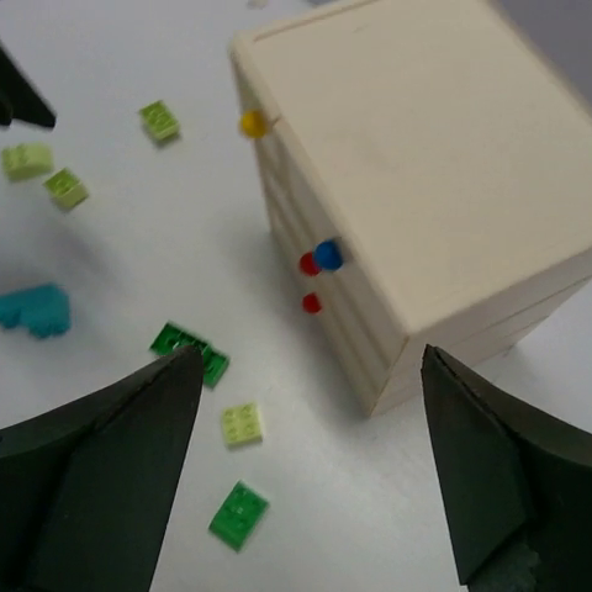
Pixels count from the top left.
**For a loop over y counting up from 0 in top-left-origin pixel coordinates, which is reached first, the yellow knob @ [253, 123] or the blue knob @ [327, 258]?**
The yellow knob

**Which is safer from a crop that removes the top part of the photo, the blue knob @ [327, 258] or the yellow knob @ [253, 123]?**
The blue knob

